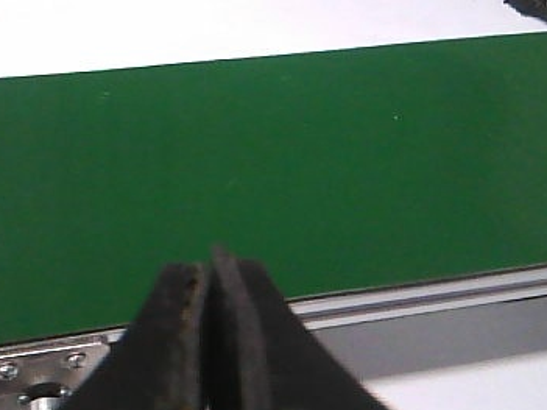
Checking: how far is point (95, 98) from my camera right now? Use a full sentence.
The camera depth at point (95, 98) is 36.5 cm.
What is the distance between the camera and point (69, 328)? Use a full sentence.
In camera coordinates, point (69, 328) has a depth of 28.3 cm.
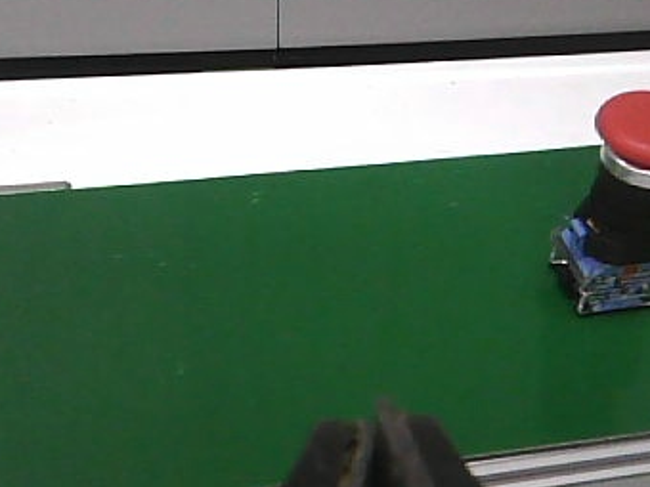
Checking: how far is point (226, 157) from my camera right now? Use a full sentence.
The camera depth at point (226, 157) is 50.7 cm.
What is the distance between the camera and point (20, 455)? Use a full sentence.
In camera coordinates, point (20, 455) has a depth of 28.9 cm.
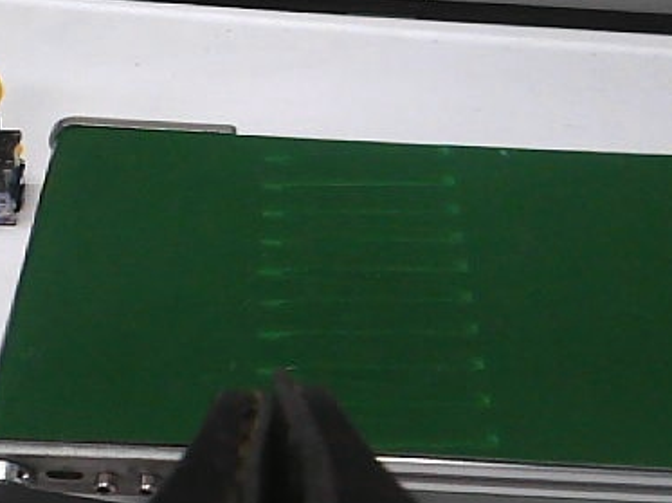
Checking: how far is point (577, 45) from my camera right now? Use a full sentence.
The camera depth at point (577, 45) is 55.7 cm.
What is the distance between the camera and point (447, 482)? Use a full sentence.
In camera coordinates, point (447, 482) has a depth of 30.0 cm.
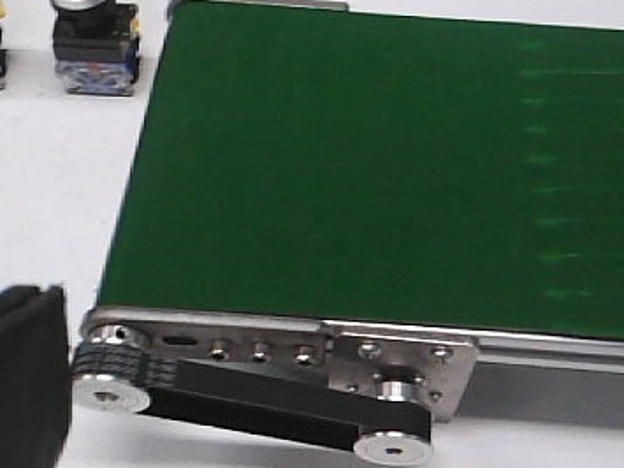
Checking: how far is point (515, 25) from my camera right now? Use a full sentence.
The camera depth at point (515, 25) is 36.7 cm.
What is the distance between the camera and point (396, 21)? Use a full sentence.
In camera coordinates, point (396, 21) has a depth of 36.8 cm.
